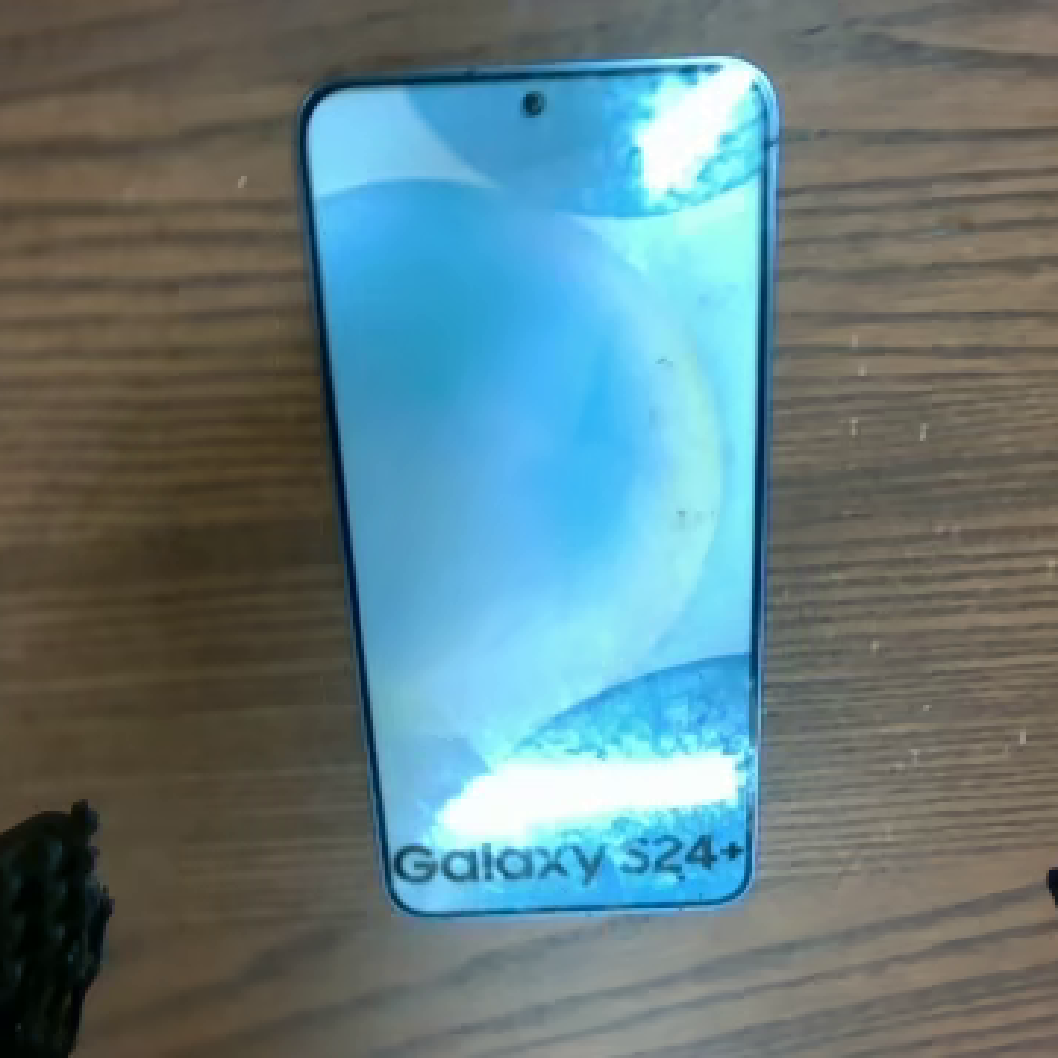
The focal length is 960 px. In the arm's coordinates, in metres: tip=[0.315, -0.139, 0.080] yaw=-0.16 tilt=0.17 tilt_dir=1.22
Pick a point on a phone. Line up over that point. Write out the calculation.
Phone: pixel (539, 195)
Spot straight below the gripper: (538, 591)
Error right in the picture ≈ 0.000 m
Error up in the picture ≈ 0.067 m
Picture right, in the arm's axes = (cos(yaw), sin(yaw)) = (cos(-0.16), sin(-0.16)) = (0.987, -0.159)
Picture up, in the arm's axes = (-sin(yaw), cos(yaw)) = (0.159, 0.987)
Move = error right · picture right + error up · picture up = 0.000 · (0.987, -0.159) + 0.067 · (0.159, 0.987) = (0.011, 0.066) m
Target = tip + move = (0.315, -0.139) + (0.011, 0.066) = (0.326, -0.073) m
Distance to move = √(0.011² + 0.066²) = 0.067 m
Lined up before moving (within 0.02 m)? 0.067 ≥ 0.02, so no
